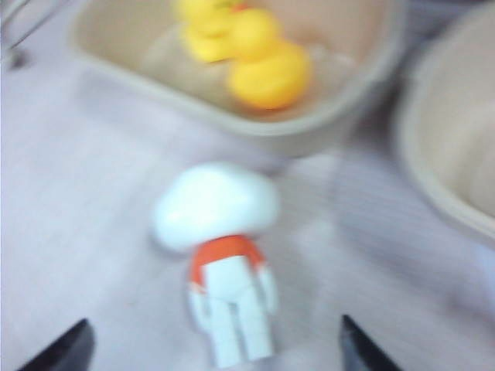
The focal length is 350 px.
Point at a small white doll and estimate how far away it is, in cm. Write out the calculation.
Location: (220, 204)
Endpoints: (213, 351), (217, 162)
Size in the image = √((217 - 213)² + (351 - 162)²) = 189 px
Real size ≈ 8.3 cm
Depth = focal length · real size / size in the image = 350 · 8.3 / 189 = 15.4 cm
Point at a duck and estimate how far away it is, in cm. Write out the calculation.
Location: (268, 76)
Endpoints: (233, 57), (309, 61)
Size in the image = √((309 - 233)² + (61 - 57)²) = 76 px
Real size ≈ 4.3 cm
Depth = focal length · real size / size in the image = 350 · 4.3 / 76 = 19.8 cm
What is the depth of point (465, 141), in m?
0.170
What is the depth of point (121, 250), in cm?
19.0
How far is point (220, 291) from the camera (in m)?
0.153
